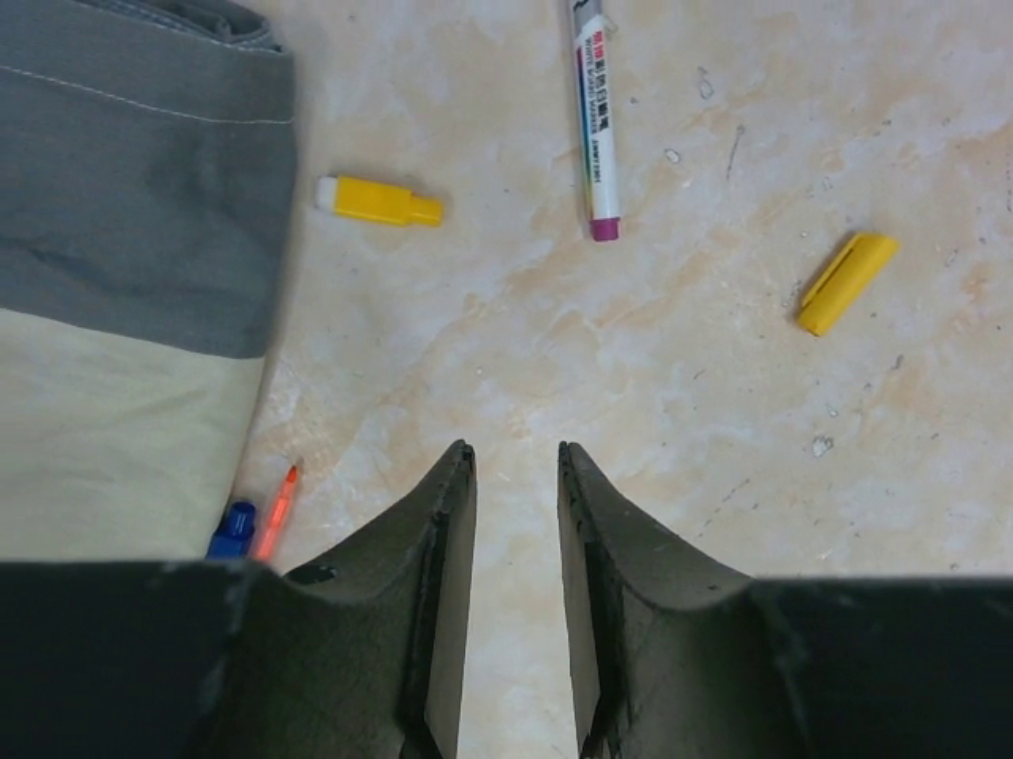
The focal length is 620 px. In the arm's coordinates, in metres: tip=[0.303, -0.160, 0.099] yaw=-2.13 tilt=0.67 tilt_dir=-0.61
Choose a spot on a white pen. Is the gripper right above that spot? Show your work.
White pen: at (592, 62)
Where the gripper would land: (511, 386)
Offset right in the image ≈ 0.026 m
Offset up in the image ≈ 0.109 m
Image right, in the arm's axes = (cos(yaw), sin(yaw)) = (cos(-2.13), sin(-2.13)) = (-0.531, -0.848)
Image up, in the arm's axes = (-sin(yaw), cos(yaw)) = (0.848, -0.531)
Move = offset right * image right + offset up * image up = 0.026 * (-0.531, -0.848) + 0.109 * (0.848, -0.531) = (0.079, -0.080) m
Goal = tip + move = (0.303, -0.160) + (0.079, -0.080) = (0.382, -0.240) m
Length of the move = sqrt(0.079^2 + (-0.080)^2) = 0.112 m
Lined up (within 0.02 m)? 0.112 >= 0.02, so no
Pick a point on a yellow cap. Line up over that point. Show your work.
Yellow cap: at (866, 252)
Where the gripper would land: (511, 386)
Offset right in the image ≈ 0.127 m
Offset up in the image ≈ 0.049 m
Image right, in the arm's axes = (cos(yaw), sin(yaw)) = (cos(-2.13), sin(-2.13)) = (-0.531, -0.848)
Image up, in the arm's axes = (-sin(yaw), cos(yaw)) = (0.848, -0.531)
Move = offset right * image right + offset up * image up = 0.127 * (-0.531, -0.848) + 0.049 * (0.848, -0.531) = (-0.026, -0.134) m
Goal = tip + move = (0.303, -0.160) + (-0.026, -0.134) = (0.277, -0.294) m
Length of the move = sqrt((-0.026)^2 + (-0.134)^2) = 0.136 m
Lined up already (within 0.02 m)? 0.136 >= 0.02, so no
